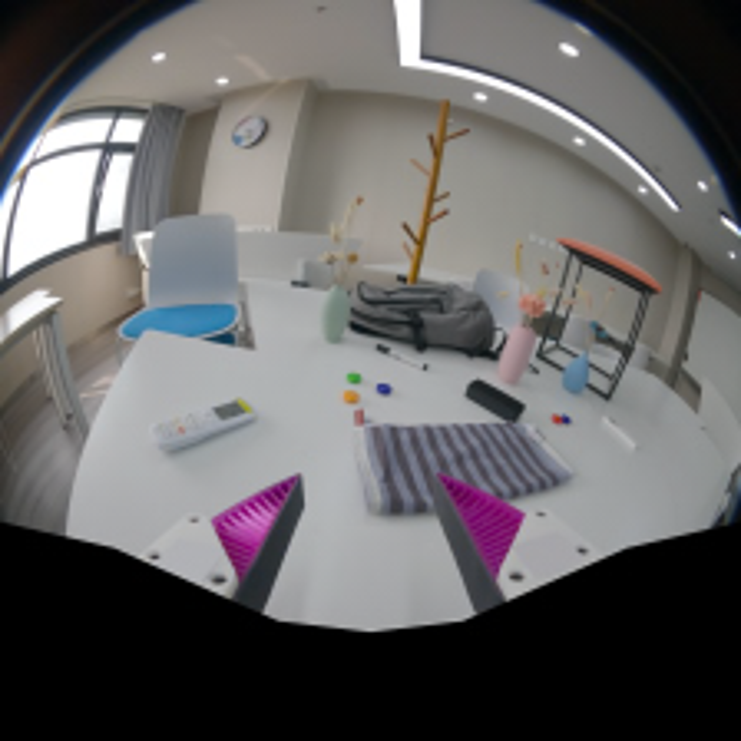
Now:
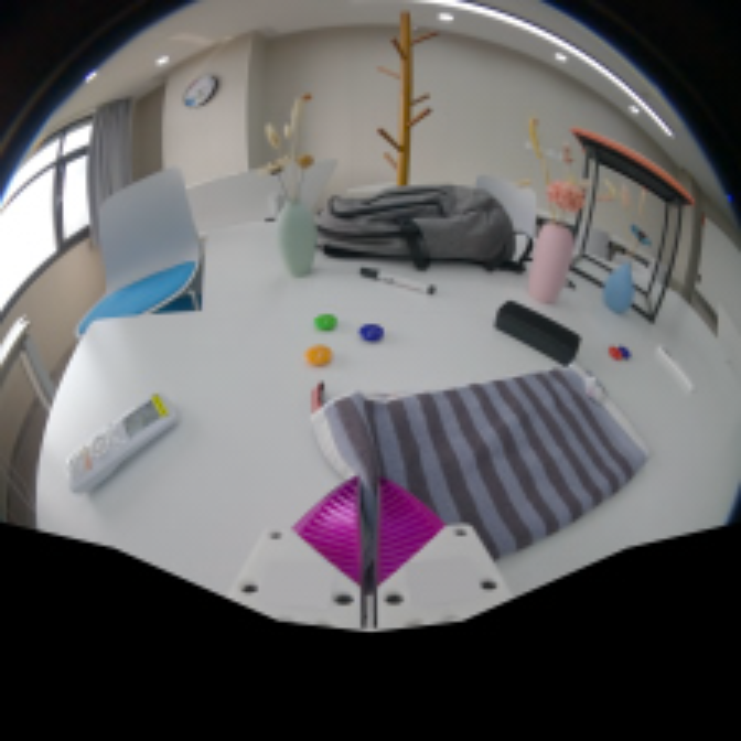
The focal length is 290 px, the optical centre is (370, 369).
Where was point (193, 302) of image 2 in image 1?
[236, 340]
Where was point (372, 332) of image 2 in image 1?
[384, 388]
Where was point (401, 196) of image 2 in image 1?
[413, 293]
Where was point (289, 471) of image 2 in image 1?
[335, 454]
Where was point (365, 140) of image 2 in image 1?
[386, 219]
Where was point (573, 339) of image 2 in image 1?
[519, 407]
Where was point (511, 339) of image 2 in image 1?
[475, 404]
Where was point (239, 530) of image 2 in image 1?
[303, 480]
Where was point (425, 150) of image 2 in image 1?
[437, 236]
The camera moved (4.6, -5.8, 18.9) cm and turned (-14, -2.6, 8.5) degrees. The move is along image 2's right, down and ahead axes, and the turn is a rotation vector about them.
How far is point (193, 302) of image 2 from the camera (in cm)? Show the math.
Match in image 1: (236, 340)
Lens distortion: too large to triangulate
Depth by eye ≈ 62.5 cm
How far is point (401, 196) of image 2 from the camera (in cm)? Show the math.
Match in image 1: (413, 293)
Lens distortion: too large to triangulate
Depth by eye ≈ 54.2 cm
